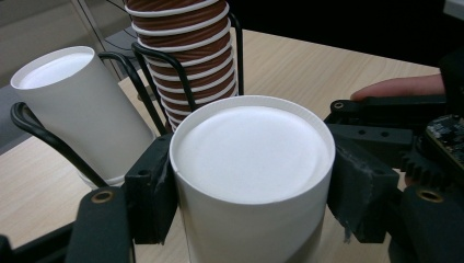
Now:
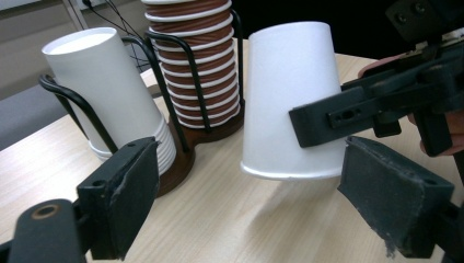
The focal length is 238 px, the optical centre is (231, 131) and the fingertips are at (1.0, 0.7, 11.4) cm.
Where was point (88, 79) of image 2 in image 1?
[64, 113]
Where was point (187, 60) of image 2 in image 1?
[178, 76]
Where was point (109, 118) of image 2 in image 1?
[92, 153]
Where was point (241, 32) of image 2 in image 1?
[240, 27]
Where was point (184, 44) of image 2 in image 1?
[173, 61]
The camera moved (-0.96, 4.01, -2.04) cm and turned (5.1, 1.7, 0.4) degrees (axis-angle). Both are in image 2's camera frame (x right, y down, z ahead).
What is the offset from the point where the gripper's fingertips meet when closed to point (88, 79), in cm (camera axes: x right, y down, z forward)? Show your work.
Match in image 1: (64, 113)
Lens distortion: small
Corrected for the turn = (64, 113) rotated by (-5.1, -1.7, -0.4) degrees = (54, 135)
Parallax in y = 135 - 79 = 56 px
Pixels from centre = 135 - 131 = 4 px
Depth = (focal length · move down - pixels from centre · move ahead) / parallax = (238 · 4.01 - 4 · (-2.04)) / 56 = (954.38 - (-8.16)) / 56 = 962.54 / 56 = 17.2 cm
Right of the camera ≈ -10.5 cm
Down from the camera ≈ -3.8 cm
From the fingertips = (right, down, depth) - fingertips = (-10.5, -3.8, 17.2) - (1.0, 0.7, 11.4) = (-11.5, -4.5, 5.8) cm
If I closed now, would that point be between the fingertips? no
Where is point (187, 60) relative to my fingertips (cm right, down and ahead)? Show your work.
Match in image 1: (178, 76)
Lens distortion: small
Corrected for the turn = (178, 76) rotated by (-5.1, -1.7, -0.4) degrees = (171, 98)
Parallax in y = 98 - 60 = 38 px
Pixels from centre = 98 - 131 = -33 px
Depth = (focal length · move down - pixels from centre · move ahead) / parallax = (238 · 4.01 - (-33) · (-2.04)) / 38 = (954.38 - 67.32) / 38 = 887.06 / 38 = 23.3 cm
Right of the camera = (x - centre x) · depth / focal length = (187 - 231) · 23.3 / 238 = -4.3 cm
Down from the camera = (y - centre y) · depth / focal length = (60 - 131) · 23.3 / 238 = -7.0 cm
From the fingertips = (right, down, depth) - fingertips = (-4.3, -7.0, 23.3) - (1.0, 0.7, 11.4) = (-5.3, -7.7, 11.9) cm
If I closed now, would that point be between the fingertips? no
